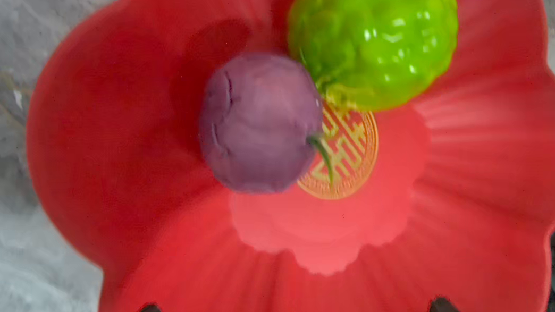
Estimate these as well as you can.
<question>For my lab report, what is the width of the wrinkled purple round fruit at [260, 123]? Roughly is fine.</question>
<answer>I'd say 5 cm.</answer>
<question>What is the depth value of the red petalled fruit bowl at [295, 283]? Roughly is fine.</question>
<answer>The red petalled fruit bowl at [295, 283] sits about 19 cm away.</answer>
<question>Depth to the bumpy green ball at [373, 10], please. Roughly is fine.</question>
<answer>The camera is 14 cm from the bumpy green ball at [373, 10].</answer>
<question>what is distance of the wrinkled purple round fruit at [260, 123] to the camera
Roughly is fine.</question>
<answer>That's 14 cm.</answer>
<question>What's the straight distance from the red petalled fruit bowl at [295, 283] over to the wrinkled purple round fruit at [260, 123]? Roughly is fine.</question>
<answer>Roughly 9 cm in a straight line.</answer>
